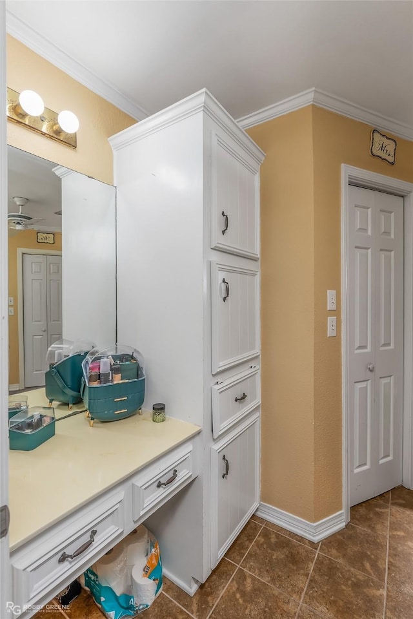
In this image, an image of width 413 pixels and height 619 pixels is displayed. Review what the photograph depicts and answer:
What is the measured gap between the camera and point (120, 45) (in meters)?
1.38

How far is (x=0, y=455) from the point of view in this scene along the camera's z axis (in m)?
0.55

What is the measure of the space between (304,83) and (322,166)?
0.44 meters

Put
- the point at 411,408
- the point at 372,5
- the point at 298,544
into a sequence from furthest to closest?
1. the point at 411,408
2. the point at 298,544
3. the point at 372,5

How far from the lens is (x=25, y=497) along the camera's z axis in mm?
835

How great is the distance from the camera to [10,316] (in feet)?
4.00

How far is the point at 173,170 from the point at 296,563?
2054 millimetres

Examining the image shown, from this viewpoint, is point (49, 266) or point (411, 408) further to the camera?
point (411, 408)

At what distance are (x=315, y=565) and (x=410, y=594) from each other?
16.2 inches

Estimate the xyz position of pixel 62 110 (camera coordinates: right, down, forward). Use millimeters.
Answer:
(-708, -974, 1458)

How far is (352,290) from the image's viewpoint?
191 cm

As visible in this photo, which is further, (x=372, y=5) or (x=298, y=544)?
(x=298, y=544)

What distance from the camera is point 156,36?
1.34 meters

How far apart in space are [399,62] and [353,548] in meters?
2.54

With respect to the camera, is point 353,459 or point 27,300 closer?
point 27,300

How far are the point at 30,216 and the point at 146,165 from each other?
23.9 inches

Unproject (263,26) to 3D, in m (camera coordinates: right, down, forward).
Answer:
(0.25, -1.23, 1.29)

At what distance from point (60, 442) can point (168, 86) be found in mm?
1859

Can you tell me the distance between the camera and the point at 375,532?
5.69 feet

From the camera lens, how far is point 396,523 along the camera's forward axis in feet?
5.93

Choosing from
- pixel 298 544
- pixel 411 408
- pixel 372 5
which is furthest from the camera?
pixel 411 408

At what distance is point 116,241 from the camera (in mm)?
1651

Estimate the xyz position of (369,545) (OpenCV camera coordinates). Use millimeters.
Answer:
(899, 1297, 1639)
